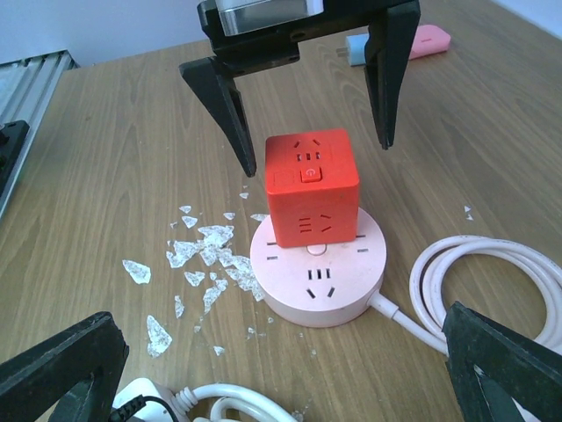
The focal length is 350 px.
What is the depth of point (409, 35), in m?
0.187
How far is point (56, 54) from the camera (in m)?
0.606
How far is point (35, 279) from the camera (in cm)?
30.3
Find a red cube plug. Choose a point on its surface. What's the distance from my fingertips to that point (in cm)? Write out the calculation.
Where the fingertips would meet: pixel (284, 330), depth ≈ 9.6 cm
Red cube plug: pixel (312, 189), depth ≈ 21.0 cm
Ahead = object depth - fingertip depth = 21.0 - 9.6 = 11.4 cm
Right of the fingertips ≈ 1.8 cm
Down from the fingertips ≈ -4.7 cm
Total distance = √(ahead² + right² + down²) = √(11.4² + 1.8² + (-4.7)²) = 12.5 cm
